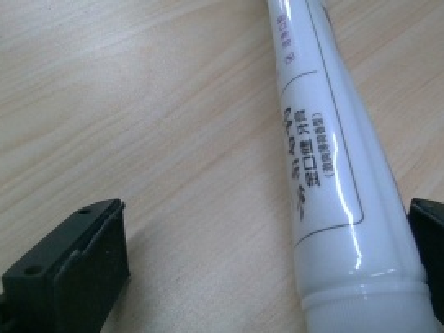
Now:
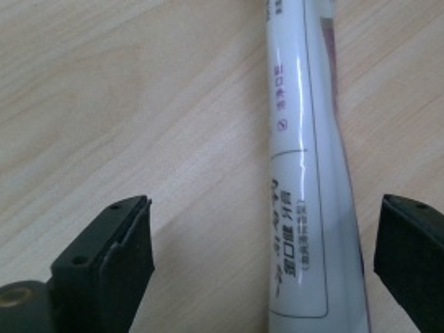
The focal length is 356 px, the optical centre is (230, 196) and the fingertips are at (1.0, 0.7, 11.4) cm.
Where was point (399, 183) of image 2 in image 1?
[419, 144]
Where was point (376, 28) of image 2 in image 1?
[369, 26]
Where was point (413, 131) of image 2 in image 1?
[423, 100]
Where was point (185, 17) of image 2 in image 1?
[194, 25]
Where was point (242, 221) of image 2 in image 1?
[255, 184]
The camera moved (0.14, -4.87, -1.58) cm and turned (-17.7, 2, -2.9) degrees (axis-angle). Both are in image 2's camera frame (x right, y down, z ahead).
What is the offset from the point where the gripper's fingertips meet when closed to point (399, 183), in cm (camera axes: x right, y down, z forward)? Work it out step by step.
Match in image 1: (419, 144)
Lens distortion: small
Corrected for the turn = (419, 144) rotated by (17.7, -2, 2.9) degrees = (426, 35)
Parallax in y = 35 - 183 = -148 px
Pixels from centre = 35 - 196 = -161 px
Depth = (focal length * move down - pixels from centre * move ahead) / parallax = (356 * (-4.87) - (-161) * (-1.58)) / (-148) = (-1733.72 - 254.38) / (-148) = -1988.1 / (-148) = 13.4 cm
Right of the camera = (x - centre x) * depth / focal length = (399 - 230) * 13.4 / 356 = 6.4 cm
Down from the camera = (y - centre y) * depth / focal length = (183 - 196) * 13.4 / 356 = -0.5 cm
From the fingertips = (right, down, depth) - fingertips = (6.4, -0.5, 13.4) - (1.0, 0.7, 11.4) = (5.4, -1.2, 2.0) cm
Between the fingers? no
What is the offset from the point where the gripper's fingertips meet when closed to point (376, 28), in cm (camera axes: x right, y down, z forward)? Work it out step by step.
Match in image 1: (369, 26)
Lens distortion: small
Corrected for the turn = (369, 26) rotated by (17.7, -2, 2.9) degrees = (398, -125)
Parallax in y = -125 - 28 = -153 px
Pixels from centre = -125 - 196 = -321 px
Depth = (focal length * move down - pixels from centre * move ahead) / parallax = (356 * (-4.87) - (-321) * (-1.58)) / (-153) = (-1733.72 - 507.18) / (-153) = -2240.9 / (-153) = 14.6 cm
Right of the camera = (x - centre x) * depth / focal length = (376 - 230) * 14.6 / 356 = 6.0 cm
Down from the camera = (y - centre y) * depth / focal length = (28 - 196) * 14.6 / 356 = -6.9 cm
From the fingertips = (right, down, depth) - fingertips = (6.0, -6.9, 14.6) - (1.0, 0.7, 11.4) = (5.0, -7.6, 3.2) cm
Between the fingers? no
